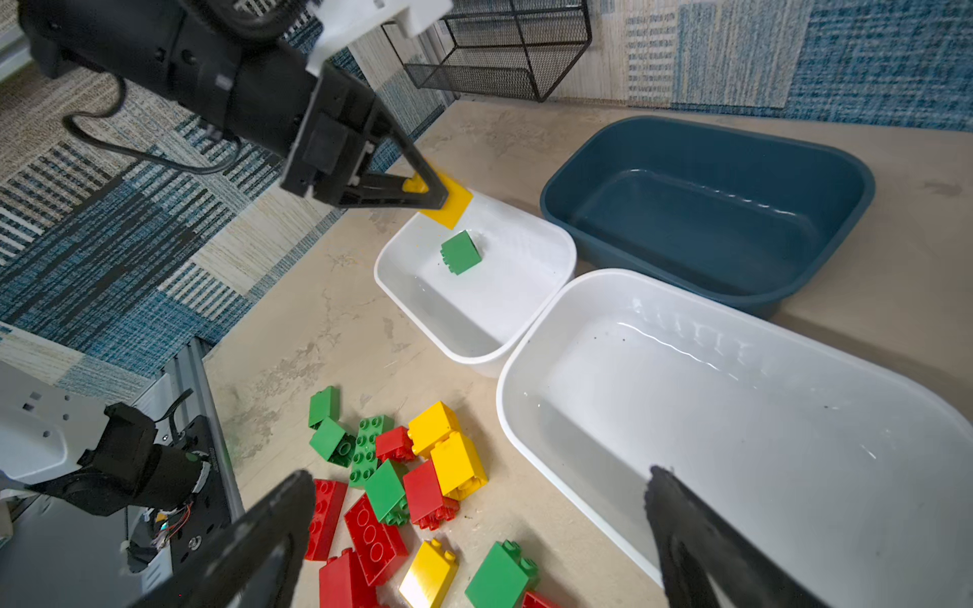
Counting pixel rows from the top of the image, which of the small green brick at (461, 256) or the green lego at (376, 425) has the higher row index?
the green lego
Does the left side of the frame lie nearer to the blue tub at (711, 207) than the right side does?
no
